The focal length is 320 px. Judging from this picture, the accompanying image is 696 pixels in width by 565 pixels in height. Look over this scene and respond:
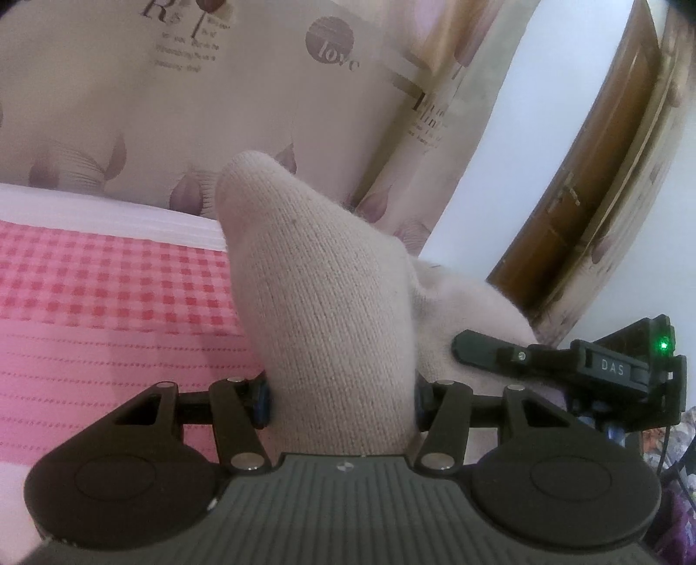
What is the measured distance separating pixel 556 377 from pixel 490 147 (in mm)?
664

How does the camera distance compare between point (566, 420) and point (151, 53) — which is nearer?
point (566, 420)

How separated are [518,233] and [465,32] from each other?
2.330 ft

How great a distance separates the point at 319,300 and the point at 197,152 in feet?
1.369

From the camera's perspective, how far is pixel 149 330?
26.0 centimetres

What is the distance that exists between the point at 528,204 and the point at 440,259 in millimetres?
359

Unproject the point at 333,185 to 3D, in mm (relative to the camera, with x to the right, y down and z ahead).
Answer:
(-17, -181, 554)

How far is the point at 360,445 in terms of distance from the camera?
0.317 feet

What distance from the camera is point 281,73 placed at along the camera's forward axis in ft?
1.259

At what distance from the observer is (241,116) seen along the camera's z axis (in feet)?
1.326

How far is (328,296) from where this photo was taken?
107mm

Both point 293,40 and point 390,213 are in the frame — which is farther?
point 390,213

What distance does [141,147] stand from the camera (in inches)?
13.73

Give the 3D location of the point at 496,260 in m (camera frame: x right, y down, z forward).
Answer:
(0.497, -0.090, 0.968)

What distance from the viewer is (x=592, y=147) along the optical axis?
2.612ft

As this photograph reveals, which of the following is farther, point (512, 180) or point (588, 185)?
point (588, 185)

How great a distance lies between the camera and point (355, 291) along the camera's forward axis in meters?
0.109

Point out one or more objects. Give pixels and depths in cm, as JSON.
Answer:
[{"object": "printed curtain", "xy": [131, 100], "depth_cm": 30.3}, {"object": "sock", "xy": [322, 296], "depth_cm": 10.7}, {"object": "bed", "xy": [87, 296], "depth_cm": 24.3}]
